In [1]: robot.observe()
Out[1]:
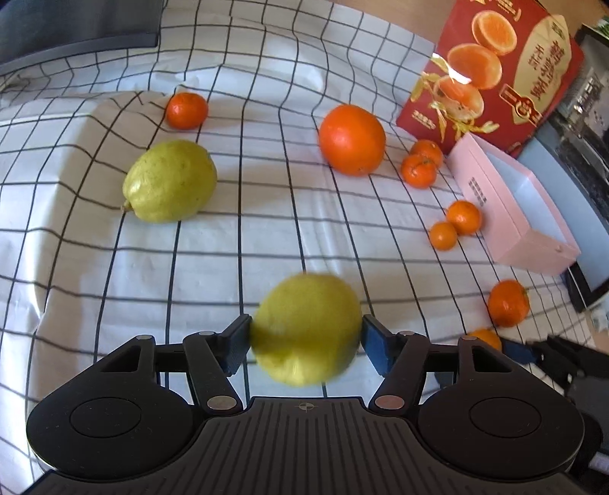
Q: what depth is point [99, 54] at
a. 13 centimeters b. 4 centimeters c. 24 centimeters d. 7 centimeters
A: c.
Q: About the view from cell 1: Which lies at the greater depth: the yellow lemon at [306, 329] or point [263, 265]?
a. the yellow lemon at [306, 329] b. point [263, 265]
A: b.
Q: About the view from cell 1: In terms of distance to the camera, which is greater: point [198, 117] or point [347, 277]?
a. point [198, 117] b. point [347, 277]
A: a.
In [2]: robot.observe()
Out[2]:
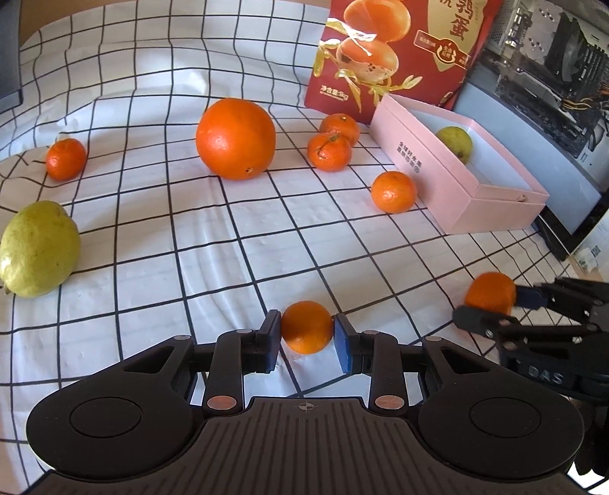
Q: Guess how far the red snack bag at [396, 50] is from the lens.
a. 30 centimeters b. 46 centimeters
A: a.
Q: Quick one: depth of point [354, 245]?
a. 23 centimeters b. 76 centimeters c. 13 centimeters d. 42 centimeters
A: a.
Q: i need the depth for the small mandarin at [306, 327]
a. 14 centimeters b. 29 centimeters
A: a.
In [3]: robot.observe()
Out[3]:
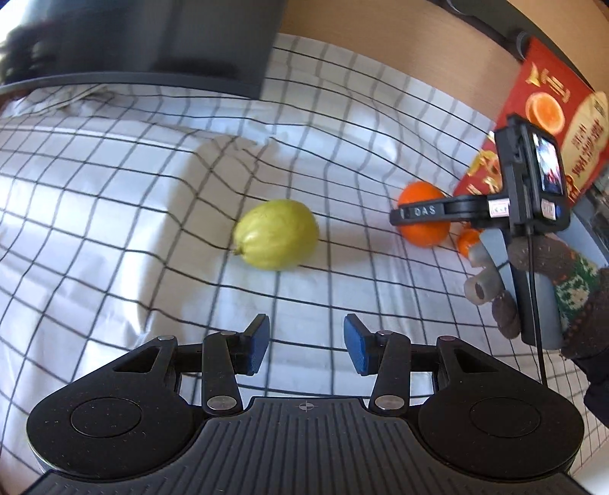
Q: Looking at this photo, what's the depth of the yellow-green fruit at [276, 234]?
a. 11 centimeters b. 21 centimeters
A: b.
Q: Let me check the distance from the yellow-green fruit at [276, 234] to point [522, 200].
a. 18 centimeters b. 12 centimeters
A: a.
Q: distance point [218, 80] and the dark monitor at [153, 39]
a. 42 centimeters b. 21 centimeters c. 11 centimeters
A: c.
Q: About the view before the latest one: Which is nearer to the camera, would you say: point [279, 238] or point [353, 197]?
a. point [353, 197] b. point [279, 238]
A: b.
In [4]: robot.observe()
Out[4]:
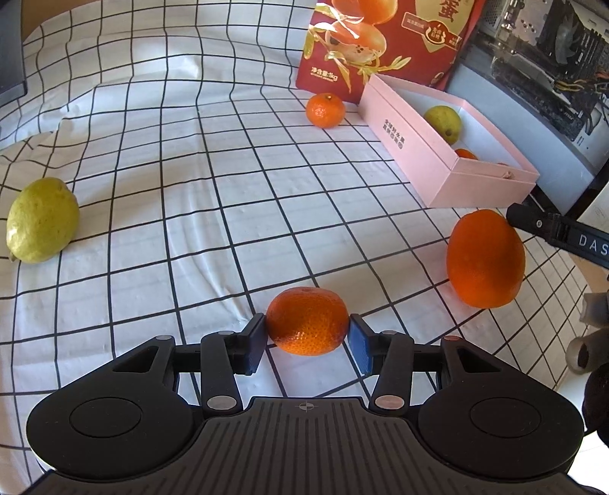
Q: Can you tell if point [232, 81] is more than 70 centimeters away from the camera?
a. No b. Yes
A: a.
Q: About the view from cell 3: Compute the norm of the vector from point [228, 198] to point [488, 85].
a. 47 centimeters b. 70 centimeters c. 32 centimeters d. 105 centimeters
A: a.
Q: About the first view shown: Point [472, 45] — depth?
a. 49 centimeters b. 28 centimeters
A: b.
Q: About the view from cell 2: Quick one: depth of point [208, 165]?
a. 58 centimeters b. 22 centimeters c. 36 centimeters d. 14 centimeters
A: b.
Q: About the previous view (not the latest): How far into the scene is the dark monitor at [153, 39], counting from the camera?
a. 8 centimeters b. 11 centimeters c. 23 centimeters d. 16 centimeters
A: c.
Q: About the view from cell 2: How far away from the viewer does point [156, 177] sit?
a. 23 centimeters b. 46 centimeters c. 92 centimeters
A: a.
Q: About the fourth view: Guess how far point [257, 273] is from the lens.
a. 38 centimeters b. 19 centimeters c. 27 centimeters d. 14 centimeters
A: b.
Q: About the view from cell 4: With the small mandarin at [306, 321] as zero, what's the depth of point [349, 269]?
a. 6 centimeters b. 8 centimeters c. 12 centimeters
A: b.
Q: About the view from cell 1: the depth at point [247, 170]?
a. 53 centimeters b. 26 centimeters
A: b.
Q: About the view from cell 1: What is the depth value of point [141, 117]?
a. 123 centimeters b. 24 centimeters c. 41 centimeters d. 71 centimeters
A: b.
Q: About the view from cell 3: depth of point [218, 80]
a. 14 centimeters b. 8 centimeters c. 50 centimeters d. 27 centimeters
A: d.
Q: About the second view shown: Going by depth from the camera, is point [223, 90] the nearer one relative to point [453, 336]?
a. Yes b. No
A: b.
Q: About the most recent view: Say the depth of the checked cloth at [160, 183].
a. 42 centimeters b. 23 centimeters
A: b.
